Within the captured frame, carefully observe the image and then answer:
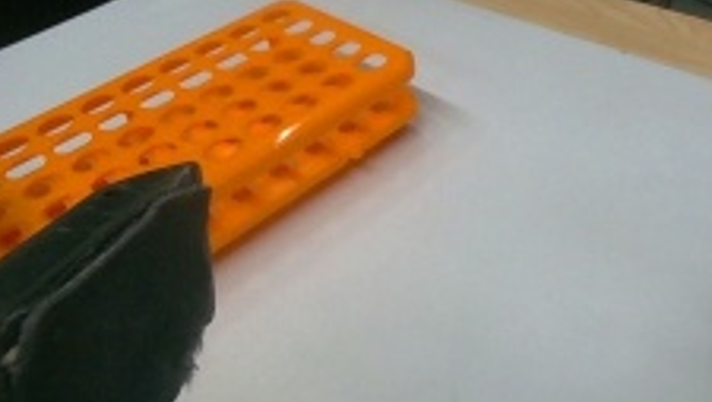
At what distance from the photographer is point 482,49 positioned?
0.442m

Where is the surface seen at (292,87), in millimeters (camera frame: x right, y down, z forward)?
(-31, -59, 359)

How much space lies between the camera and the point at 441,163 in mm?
365

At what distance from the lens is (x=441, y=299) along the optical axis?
0.981 feet

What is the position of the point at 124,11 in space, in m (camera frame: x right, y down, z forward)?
(-0.184, -0.155, 0.586)

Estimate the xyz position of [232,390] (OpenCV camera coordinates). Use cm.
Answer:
(-4.7, 7.4, 28.9)

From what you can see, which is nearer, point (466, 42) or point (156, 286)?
point (156, 286)

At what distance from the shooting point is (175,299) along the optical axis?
8.3cm

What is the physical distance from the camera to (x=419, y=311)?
0.975 feet

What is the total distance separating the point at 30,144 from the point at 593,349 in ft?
0.922

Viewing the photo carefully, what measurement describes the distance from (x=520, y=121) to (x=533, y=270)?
0.109m

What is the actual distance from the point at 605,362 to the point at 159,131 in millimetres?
230

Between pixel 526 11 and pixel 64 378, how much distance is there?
49.3 cm

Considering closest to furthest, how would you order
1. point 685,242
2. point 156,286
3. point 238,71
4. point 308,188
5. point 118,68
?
point 156,286, point 685,242, point 308,188, point 238,71, point 118,68

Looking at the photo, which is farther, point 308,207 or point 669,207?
point 308,207

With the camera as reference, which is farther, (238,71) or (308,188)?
(238,71)

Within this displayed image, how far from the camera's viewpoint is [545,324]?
0.276m

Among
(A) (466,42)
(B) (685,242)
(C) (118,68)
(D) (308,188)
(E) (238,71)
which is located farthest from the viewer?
(C) (118,68)

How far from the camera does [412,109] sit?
37.7 centimetres

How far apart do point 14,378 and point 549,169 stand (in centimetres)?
31.0

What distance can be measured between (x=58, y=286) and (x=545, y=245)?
0.265 meters

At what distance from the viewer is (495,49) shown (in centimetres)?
43.9

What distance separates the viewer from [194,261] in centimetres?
8.6
